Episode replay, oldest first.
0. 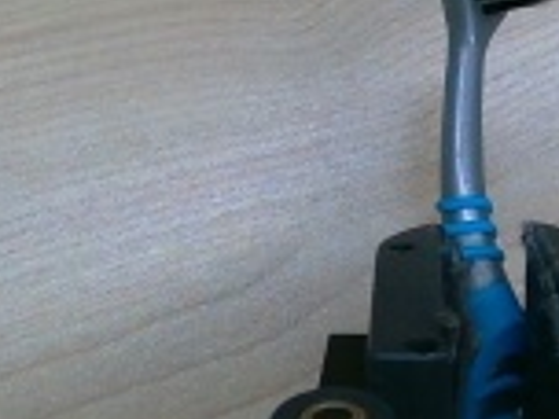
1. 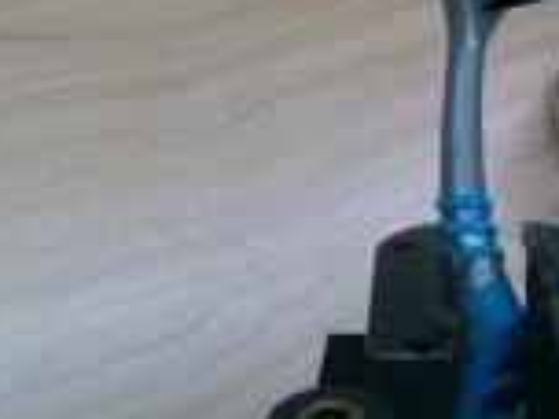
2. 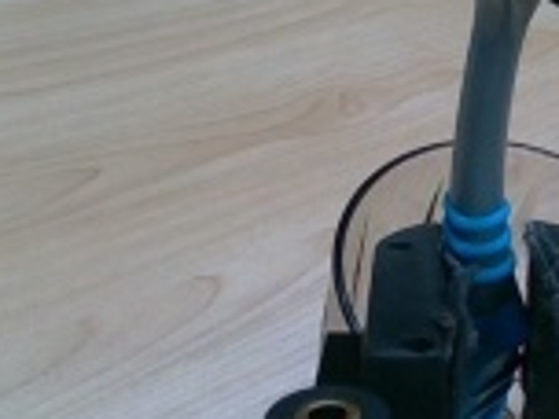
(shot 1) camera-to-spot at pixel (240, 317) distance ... 7.5 inches
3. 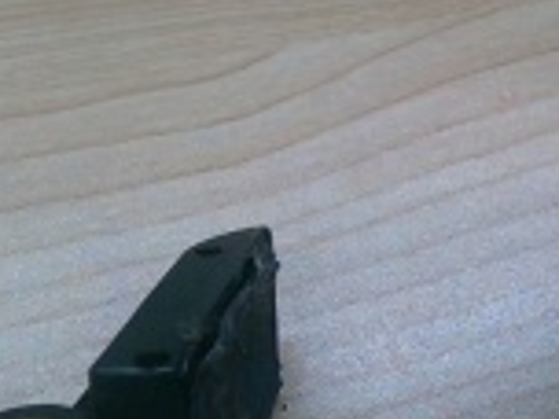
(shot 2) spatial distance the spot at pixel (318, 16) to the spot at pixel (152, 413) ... 8.1 inches
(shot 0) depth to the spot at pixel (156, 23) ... 6.2 inches
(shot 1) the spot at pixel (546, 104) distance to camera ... 8.7 inches
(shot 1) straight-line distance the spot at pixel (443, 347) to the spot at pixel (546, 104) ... 6.3 inches
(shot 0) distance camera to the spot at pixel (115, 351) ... 5.5 inches
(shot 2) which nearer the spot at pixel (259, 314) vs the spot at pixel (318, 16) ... the spot at pixel (259, 314)
